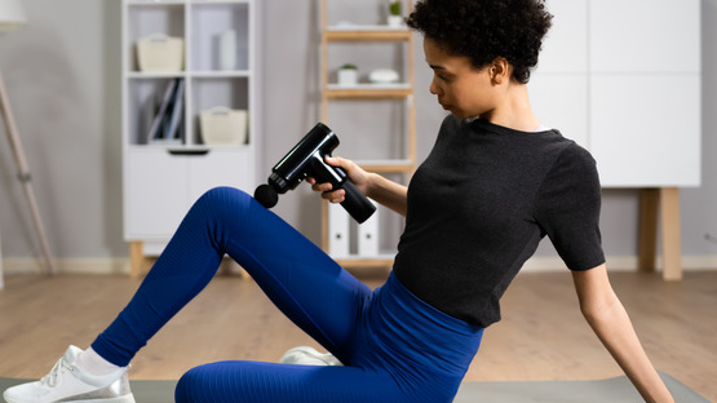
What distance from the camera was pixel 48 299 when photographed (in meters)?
3.64

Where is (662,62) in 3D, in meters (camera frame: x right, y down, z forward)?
(1.43, -0.66, 4.25)

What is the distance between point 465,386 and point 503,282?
0.67 meters

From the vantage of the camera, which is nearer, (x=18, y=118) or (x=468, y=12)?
(x=468, y=12)

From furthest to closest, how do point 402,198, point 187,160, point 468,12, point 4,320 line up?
point 187,160
point 4,320
point 402,198
point 468,12

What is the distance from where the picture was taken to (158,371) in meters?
2.40

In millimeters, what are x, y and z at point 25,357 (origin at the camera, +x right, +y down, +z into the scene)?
(-960, 448, 2535)

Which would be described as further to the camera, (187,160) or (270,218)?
(187,160)

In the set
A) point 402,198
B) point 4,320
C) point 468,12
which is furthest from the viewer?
point 4,320

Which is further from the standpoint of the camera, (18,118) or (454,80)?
(18,118)

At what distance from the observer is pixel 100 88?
4540mm

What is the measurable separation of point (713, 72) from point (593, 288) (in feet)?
11.4

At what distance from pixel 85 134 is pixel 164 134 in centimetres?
49

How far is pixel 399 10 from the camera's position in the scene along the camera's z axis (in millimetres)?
4369

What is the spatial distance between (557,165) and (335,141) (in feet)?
1.45

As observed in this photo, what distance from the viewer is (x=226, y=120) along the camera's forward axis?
429 centimetres

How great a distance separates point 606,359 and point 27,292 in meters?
2.48

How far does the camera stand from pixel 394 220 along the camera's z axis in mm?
4637

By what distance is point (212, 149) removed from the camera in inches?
169

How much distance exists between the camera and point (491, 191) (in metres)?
1.55

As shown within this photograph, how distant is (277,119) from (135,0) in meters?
0.91

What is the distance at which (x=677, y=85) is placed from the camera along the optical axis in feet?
14.0

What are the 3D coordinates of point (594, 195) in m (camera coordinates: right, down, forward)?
(0.41, -0.01, 1.55)
